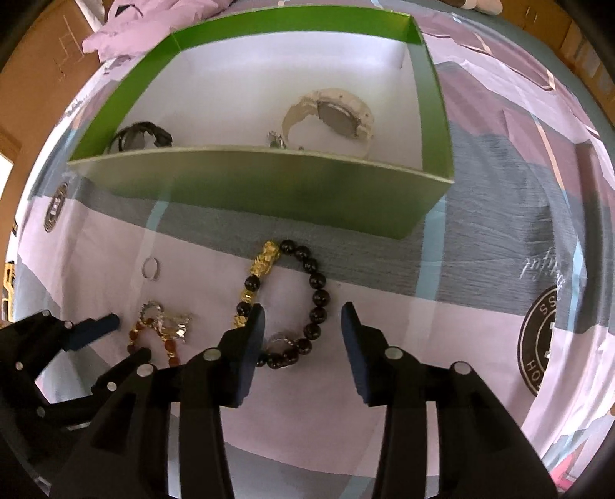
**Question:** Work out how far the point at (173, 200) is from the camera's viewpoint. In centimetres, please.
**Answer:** around 17 cm

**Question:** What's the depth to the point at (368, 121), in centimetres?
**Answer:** around 13 cm

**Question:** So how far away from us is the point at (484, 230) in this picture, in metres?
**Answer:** around 0.14 m

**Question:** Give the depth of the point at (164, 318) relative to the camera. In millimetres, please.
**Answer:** around 145 mm

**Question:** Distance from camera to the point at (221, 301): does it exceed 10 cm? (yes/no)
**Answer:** yes

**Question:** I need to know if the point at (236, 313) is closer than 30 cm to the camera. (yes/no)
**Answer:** yes

